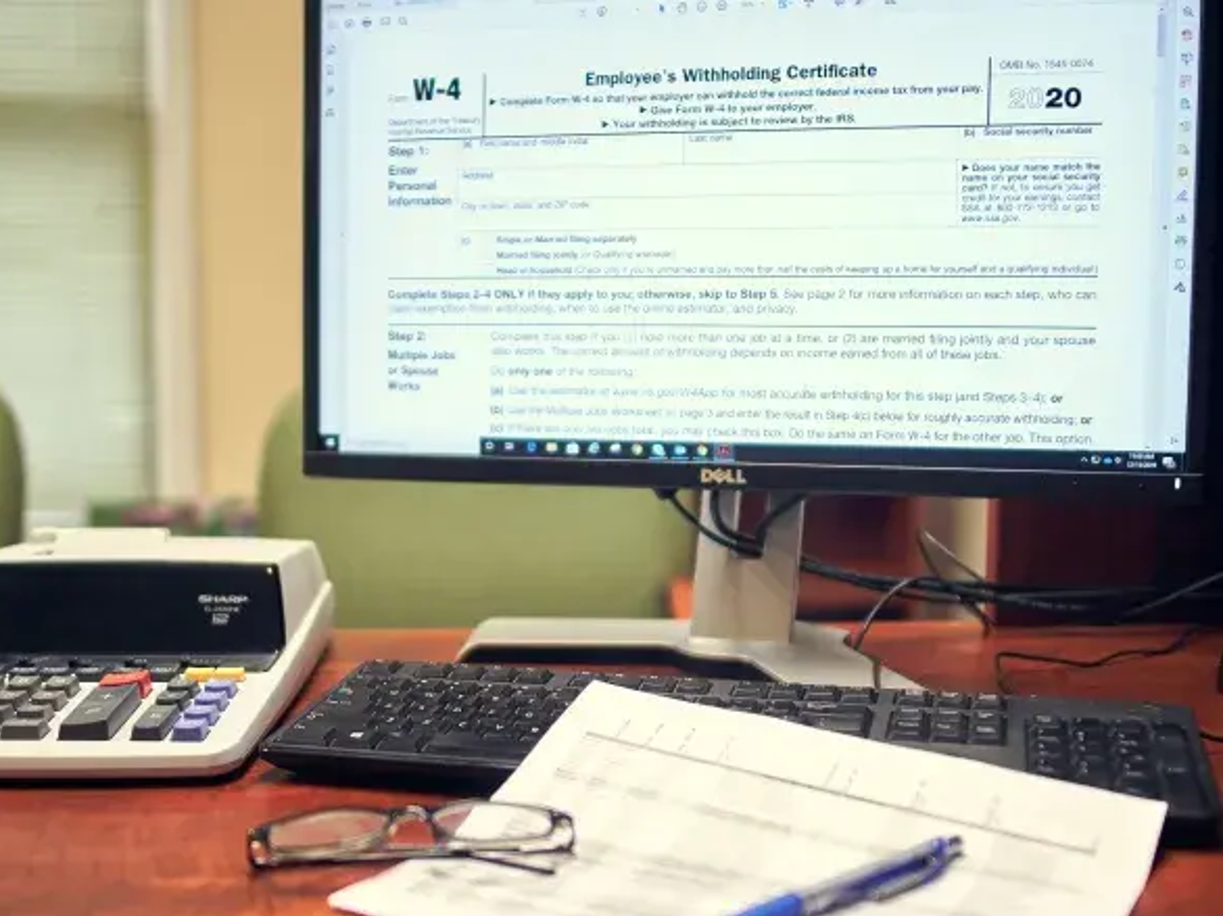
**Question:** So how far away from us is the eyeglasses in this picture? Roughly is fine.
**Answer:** 0.88m

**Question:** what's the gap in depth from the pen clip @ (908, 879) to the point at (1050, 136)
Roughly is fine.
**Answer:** 0.28m

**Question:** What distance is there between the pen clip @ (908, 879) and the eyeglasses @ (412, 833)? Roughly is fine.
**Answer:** 0.21m

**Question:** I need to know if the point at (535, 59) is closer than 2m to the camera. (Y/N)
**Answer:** Y

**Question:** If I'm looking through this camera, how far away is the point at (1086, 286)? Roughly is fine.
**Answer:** 1.10m

